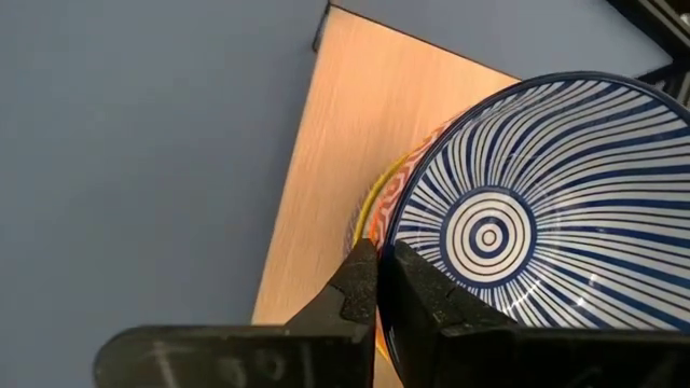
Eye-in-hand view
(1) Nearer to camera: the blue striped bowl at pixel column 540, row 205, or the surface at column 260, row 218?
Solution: the blue striped bowl at pixel column 540, row 205
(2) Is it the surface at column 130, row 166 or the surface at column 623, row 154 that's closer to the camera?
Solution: the surface at column 623, row 154
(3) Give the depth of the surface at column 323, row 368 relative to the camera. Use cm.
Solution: 4 cm
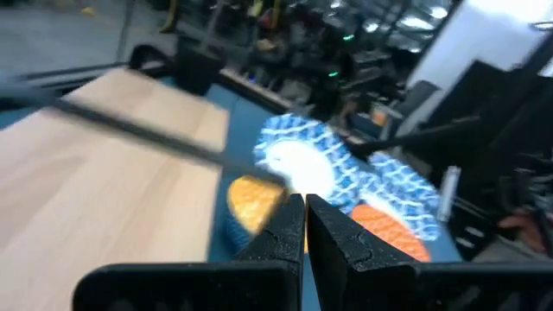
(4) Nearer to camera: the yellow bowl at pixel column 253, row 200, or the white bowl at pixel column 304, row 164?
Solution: the yellow bowl
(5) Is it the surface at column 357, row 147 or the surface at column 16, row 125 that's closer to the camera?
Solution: the surface at column 16, row 125
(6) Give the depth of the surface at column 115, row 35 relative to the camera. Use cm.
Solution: 308 cm
